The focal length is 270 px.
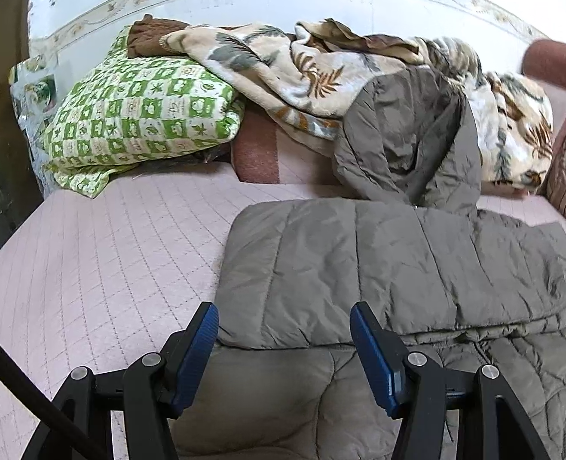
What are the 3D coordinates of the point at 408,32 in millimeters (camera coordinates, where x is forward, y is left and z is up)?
(564, -373, 597)

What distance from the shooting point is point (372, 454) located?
11.7 centimetres

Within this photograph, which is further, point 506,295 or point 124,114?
point 124,114

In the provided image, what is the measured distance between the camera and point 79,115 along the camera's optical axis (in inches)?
15.98

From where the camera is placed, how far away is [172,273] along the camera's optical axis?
0.302 metres

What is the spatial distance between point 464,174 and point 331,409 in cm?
39.6

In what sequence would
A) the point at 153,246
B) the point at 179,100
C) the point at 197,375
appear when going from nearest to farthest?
the point at 197,375 → the point at 153,246 → the point at 179,100

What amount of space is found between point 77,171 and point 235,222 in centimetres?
49.4

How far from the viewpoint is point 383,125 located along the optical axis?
386 mm

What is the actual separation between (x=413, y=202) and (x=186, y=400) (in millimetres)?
446

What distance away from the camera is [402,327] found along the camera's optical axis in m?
0.171

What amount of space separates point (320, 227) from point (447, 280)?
128 millimetres

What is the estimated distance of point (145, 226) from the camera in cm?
37.8

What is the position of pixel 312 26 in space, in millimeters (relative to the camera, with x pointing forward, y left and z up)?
(518, -72, 510)

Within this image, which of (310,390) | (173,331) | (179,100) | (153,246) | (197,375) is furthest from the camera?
(179,100)

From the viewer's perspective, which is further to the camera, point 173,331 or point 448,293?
point 173,331

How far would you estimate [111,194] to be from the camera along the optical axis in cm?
45.6

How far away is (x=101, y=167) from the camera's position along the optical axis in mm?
484

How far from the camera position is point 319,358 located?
7.18 inches

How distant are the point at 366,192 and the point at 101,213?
0.458 metres

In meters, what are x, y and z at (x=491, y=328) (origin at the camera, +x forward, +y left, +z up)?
(0.176, -0.193, -0.090)

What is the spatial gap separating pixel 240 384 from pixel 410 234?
19.1cm

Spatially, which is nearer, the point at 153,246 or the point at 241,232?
the point at 241,232
